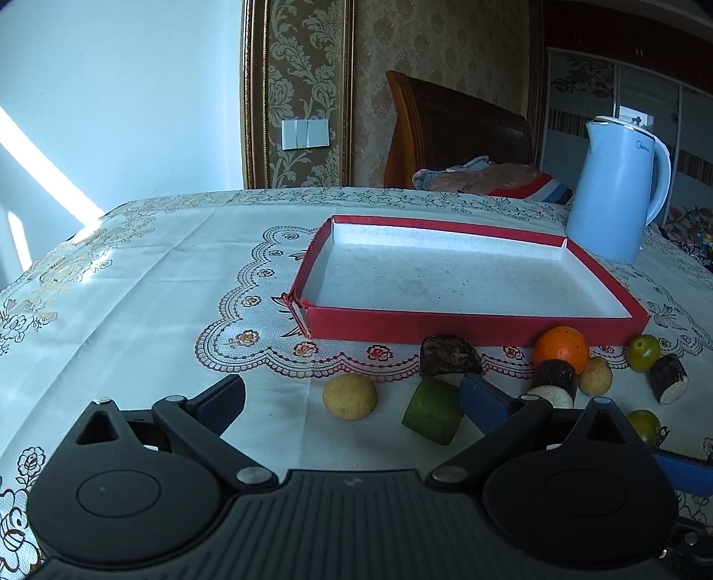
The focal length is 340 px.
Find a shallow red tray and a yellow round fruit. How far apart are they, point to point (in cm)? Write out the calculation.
Shallow red tray: pixel (468, 321), depth ≈ 22.3 cm
Yellow round fruit: pixel (350, 396), depth ≈ 17.6 cm
Difference across the image ≈ 8.9 cm
Depth difference = 22.3 - 17.6 = 4.7 cm
Total distance = sqrt(difference across the image^2 + depth difference^2) = sqrt(8.9^2 + 4.7^2) = 10.1 cm
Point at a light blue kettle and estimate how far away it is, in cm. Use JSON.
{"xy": [617, 188], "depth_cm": 38.3}
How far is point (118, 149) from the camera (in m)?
0.613
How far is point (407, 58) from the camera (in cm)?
113.8
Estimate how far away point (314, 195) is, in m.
0.605
